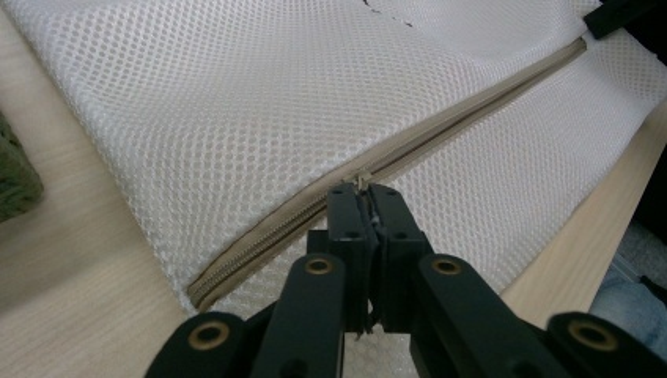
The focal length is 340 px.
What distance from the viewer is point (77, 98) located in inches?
5.89

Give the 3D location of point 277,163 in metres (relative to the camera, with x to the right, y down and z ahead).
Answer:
(-0.022, -0.010, 0.136)

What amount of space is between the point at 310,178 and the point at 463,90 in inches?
4.59

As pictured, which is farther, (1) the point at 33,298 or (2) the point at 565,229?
(2) the point at 565,229

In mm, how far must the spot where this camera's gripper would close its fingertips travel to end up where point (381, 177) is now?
48

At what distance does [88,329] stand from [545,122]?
0.267 metres

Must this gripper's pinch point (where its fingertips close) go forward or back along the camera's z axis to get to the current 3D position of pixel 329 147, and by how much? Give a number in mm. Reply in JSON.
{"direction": "forward", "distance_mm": 34}

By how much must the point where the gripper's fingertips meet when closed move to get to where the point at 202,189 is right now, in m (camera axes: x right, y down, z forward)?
(-0.057, -0.006, 0.009)

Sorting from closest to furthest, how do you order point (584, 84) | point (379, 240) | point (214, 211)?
point (379, 240) → point (214, 211) → point (584, 84)

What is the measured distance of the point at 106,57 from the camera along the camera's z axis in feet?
0.535

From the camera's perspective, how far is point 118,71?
0.163m

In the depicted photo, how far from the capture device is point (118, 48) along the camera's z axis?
0.166m

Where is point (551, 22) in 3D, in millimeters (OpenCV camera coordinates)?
(179, -135, 275)

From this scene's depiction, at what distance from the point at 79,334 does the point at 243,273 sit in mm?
64

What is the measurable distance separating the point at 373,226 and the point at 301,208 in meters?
0.041

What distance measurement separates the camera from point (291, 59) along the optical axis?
0.191 meters

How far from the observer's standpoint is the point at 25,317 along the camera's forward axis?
0.379 ft

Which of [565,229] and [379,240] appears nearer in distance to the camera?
[379,240]

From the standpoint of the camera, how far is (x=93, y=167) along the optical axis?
150 mm

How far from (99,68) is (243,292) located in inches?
5.26

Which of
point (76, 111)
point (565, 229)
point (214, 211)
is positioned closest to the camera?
point (214, 211)

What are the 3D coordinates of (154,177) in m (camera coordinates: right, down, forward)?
(-0.065, -0.004, 0.125)

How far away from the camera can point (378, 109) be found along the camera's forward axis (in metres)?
0.171

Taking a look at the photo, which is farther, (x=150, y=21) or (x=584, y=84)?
(x=584, y=84)

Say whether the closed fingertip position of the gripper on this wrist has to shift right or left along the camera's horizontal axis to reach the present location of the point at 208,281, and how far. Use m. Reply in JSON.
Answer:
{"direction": "left", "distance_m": 0.048}

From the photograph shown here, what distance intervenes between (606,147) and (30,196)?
331mm

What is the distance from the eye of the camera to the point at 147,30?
0.174 meters
